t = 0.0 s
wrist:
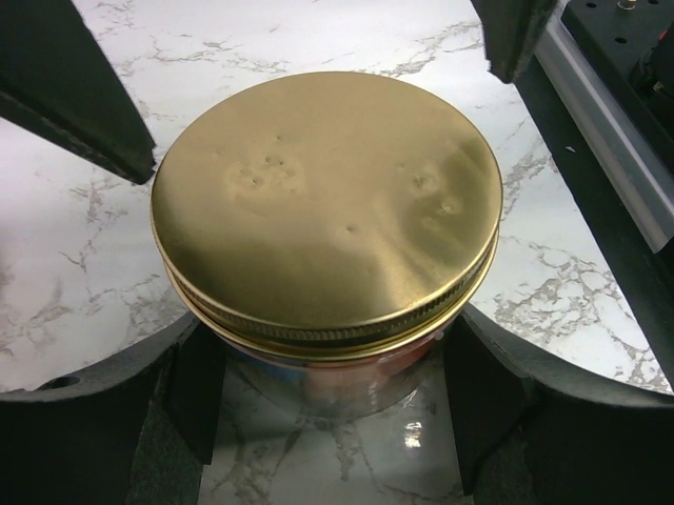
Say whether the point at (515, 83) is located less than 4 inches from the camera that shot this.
nope

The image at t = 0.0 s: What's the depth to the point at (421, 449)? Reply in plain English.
It's about 5.1 inches away.

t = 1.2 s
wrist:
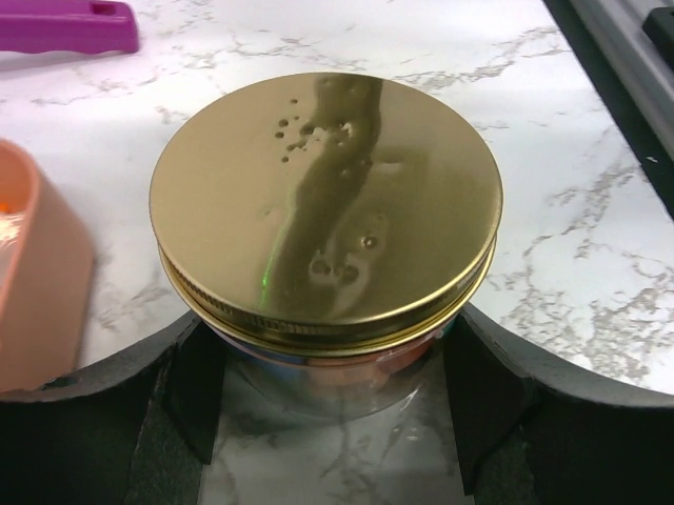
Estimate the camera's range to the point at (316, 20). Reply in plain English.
It's 10.6 inches away.

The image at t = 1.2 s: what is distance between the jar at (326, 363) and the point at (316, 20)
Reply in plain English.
Around 10.1 inches, point to point.

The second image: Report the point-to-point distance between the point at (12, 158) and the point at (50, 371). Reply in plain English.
Roughly 3.0 inches in a straight line.

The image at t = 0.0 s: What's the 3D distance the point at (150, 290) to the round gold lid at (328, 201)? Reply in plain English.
4.0 inches or so.

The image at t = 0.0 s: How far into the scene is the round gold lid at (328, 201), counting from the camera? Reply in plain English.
Around 3.6 inches.

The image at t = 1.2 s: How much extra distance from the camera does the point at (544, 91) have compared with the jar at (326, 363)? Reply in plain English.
It's 5.6 inches farther away.

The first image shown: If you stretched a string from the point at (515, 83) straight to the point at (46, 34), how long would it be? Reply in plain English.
9.4 inches

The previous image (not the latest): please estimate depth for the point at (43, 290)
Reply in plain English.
I'd say 6.3 inches.

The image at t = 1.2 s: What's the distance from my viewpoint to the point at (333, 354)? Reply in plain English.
Somewhere near 3.2 inches.

